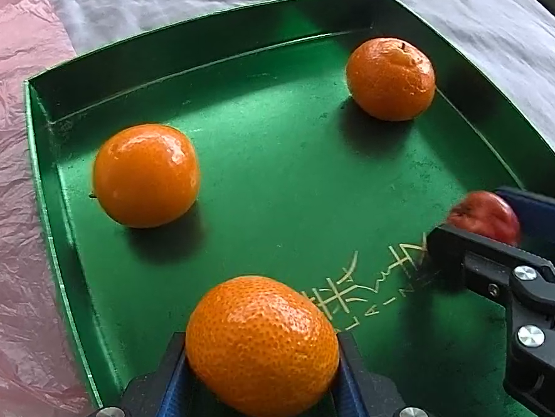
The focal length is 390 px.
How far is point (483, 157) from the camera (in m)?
0.177
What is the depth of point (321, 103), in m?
0.186
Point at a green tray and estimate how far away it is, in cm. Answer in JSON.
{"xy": [41, 172], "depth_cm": 13.2}
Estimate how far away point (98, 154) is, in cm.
13.0
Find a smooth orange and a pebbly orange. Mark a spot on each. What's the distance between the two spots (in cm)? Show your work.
Smooth orange: pixel (145, 175), depth ≈ 12.8 cm
Pebbly orange: pixel (261, 346), depth ≈ 9.0 cm
Gap in the image plane ≈ 6.2 cm
Depth gap = 12.8 − 9.0 = 3.8 cm
Straight-line distance = √(gap in the image plane² + depth gap²) = √(6.2² + 3.8²) = 7.3 cm
